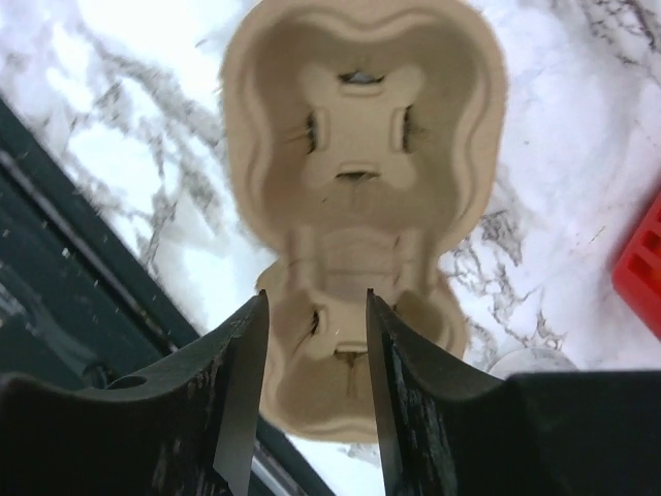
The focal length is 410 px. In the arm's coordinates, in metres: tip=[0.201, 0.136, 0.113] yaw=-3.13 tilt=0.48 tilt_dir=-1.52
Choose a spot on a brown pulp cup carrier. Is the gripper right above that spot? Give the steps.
Brown pulp cup carrier: pixel (362, 135)
Where the gripper would land: (321, 265)
Offset right in the image ~ 0.020 m
Offset up in the image ~ 0.052 m
Image right, in the arm's axes = (cos(yaw), sin(yaw)) = (cos(-3.13), sin(-3.13)) = (-1.000, -0.012)
Image up, in the arm's axes = (-sin(yaw), cos(yaw)) = (0.012, -1.000)
Move = offset right * image right + offset up * image up = 0.020 * (-1.000, -0.012) + 0.052 * (0.012, -1.000) = (-0.019, -0.052) m
New position = tip + move = (0.201, 0.136) + (-0.019, -0.052) = (0.182, 0.084) m
Length of the move = sqrt((-0.019)**2 + (-0.052)**2) = 0.055 m
Lined up (within 0.02 m)? 0.055 >= 0.02, so no
